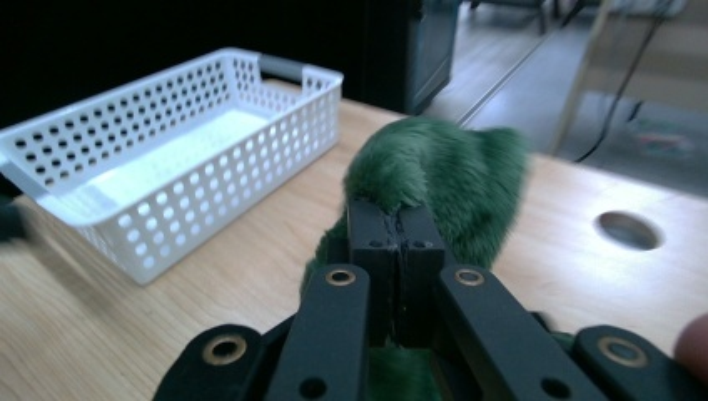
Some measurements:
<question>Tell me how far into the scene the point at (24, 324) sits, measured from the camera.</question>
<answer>29.9 centimeters</answer>
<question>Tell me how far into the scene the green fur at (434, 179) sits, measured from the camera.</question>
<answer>13.9 centimeters</answer>
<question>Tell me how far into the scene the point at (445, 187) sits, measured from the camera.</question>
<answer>13.8 centimeters</answer>
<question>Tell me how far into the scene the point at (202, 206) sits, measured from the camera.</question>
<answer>35.1 centimeters</answer>
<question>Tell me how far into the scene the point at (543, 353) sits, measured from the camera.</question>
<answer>5.5 centimeters</answer>
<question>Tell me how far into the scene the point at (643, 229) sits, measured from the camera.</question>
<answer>35.4 centimeters</answer>
